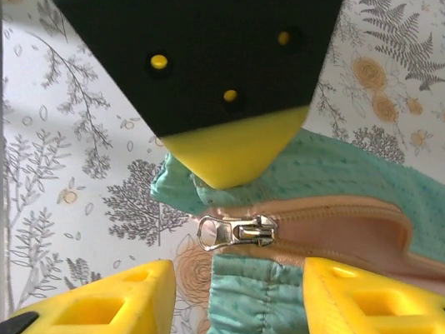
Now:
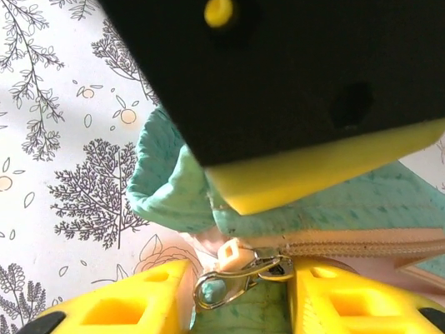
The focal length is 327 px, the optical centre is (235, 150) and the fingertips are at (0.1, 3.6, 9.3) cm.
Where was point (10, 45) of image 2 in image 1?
[71, 94]
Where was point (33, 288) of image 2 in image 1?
[95, 277]
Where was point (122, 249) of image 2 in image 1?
[162, 246]
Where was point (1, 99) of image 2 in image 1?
[66, 134]
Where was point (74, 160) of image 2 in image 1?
[121, 177]
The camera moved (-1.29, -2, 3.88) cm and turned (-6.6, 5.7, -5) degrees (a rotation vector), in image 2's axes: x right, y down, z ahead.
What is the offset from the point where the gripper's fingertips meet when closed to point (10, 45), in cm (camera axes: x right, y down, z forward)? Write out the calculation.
Same point in image 1: (71, 94)
Lens distortion: small
With the camera's turn undone = (71, 94) rotated by (6.6, -5.7, 5) degrees = (30, 33)
Shift in x = 30 - 10 = 20 px
Pixels from centre = 30 - 235 = -205 px
Depth = (focal length * move right - pixels from centre * move ahead) / shift = (327 * (-1.29) - (-205) * 3.88) / 20 = (-421.83 - (-795.4)) / 20 = 373.57 / 20 = 18.7 cm
Right of the camera ≈ -13.1 cm
Down from the camera ≈ -6.1 cm
From the fingertips = (right, down, depth) - fingertips = (-13.1, -6.1, 18.7) - (0.1, 3.6, 9.3) = (-13.2, -9.7, 9.4) cm
Between the fingers? no
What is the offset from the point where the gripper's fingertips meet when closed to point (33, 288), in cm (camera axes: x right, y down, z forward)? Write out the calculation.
Same point in image 1: (95, 277)
Lens distortion: small
With the camera's turn undone = (95, 277) rotated by (6.6, -5.7, 5) degrees = (51, 226)
Shift in y = 226 - 288 = -62 px
Pixels from centre = 226 - 150 = 76 px
Depth = (focal length * move down - pixels from centre * move ahead) / shift = (327 * (-2) - 76 * 3.88) / (-62) = (-654 - 294.88) / (-62) = -948.88 / (-62) = 15.3 cm
Right of the camera ≈ -9.6 cm
Down from the camera ≈ 6.6 cm
From the fingertips = (right, down, depth) - fingertips = (-9.6, 6.6, 15.3) - (0.1, 3.6, 9.3) = (-9.7, 3.0, 6.0) cm
Between the fingers? no
